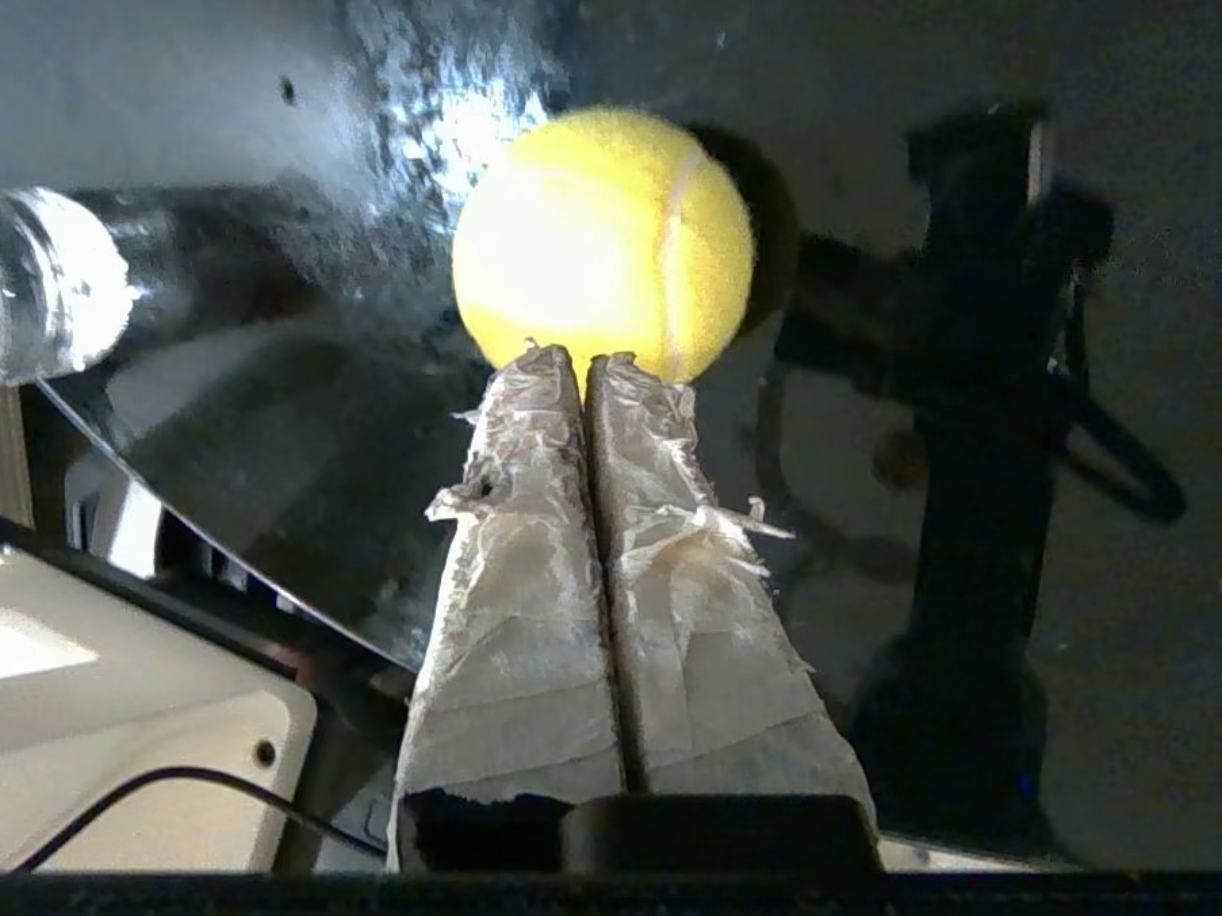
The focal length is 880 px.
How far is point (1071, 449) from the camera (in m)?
0.195
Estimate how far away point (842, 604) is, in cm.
22.5
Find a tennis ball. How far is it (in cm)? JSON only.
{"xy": [604, 230], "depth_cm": 17.7}
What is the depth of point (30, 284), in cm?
27.9
